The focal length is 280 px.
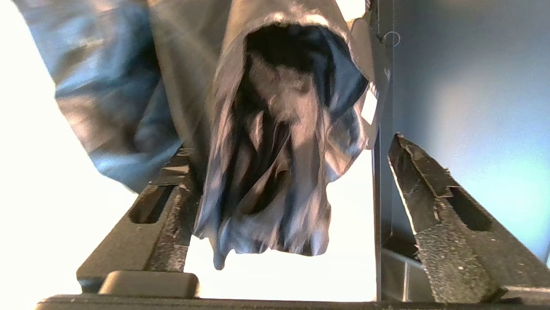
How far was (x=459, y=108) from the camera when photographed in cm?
36.1

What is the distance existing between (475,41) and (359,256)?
330mm

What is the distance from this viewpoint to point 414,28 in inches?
13.66

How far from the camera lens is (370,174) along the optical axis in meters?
0.42

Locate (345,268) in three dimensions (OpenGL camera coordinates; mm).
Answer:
(100, -166, -404)

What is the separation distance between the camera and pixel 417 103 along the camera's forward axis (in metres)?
0.38

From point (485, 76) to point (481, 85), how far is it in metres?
0.01

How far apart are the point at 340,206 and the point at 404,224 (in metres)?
0.20

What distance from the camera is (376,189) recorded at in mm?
446

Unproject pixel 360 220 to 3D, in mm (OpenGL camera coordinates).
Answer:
(125, -99, -416)

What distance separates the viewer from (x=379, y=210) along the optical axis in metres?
0.47

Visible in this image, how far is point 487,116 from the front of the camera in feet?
1.17

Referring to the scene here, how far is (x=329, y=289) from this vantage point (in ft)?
1.25

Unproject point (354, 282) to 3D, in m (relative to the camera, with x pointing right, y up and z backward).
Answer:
(0.121, -0.200, -0.433)

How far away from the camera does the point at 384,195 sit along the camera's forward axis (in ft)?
1.54

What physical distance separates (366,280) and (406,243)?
106 mm

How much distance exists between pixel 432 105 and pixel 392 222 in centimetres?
22.9
